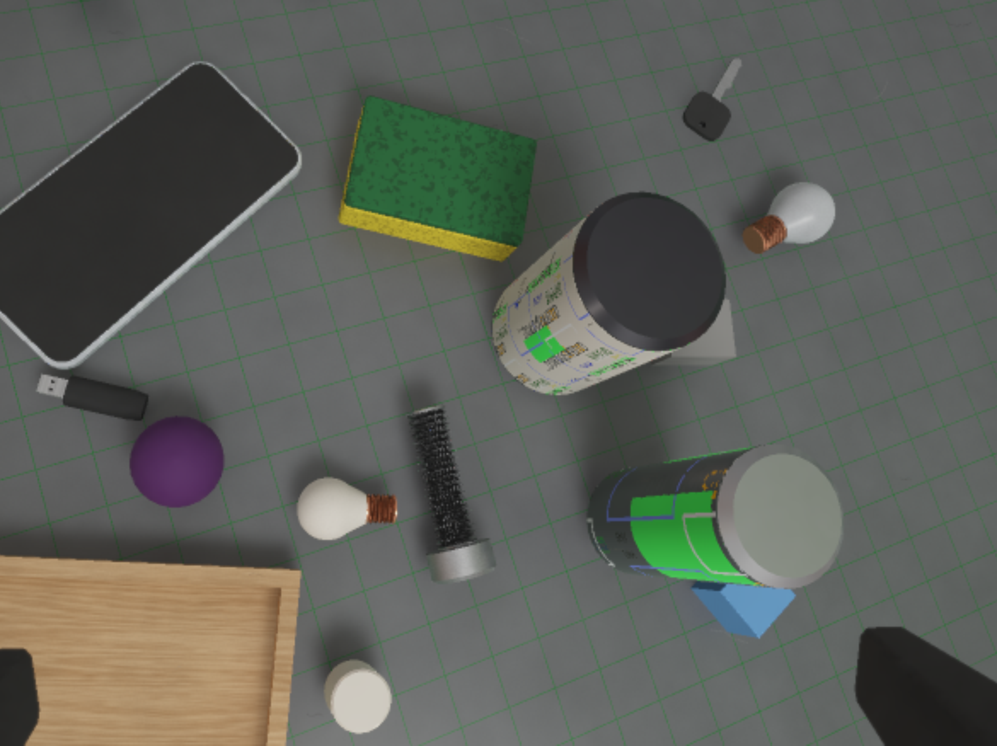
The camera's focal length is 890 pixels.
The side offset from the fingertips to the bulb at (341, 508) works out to 4.4 centimetres left.
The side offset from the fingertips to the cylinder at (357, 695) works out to 3.6 centimetres left.
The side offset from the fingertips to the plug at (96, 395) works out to 15.3 centimetres left.
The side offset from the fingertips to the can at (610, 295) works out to 6.6 centimetres right.
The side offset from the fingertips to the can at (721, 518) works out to 10.2 centimetres right.
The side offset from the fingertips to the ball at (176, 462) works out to 11.0 centimetres left.
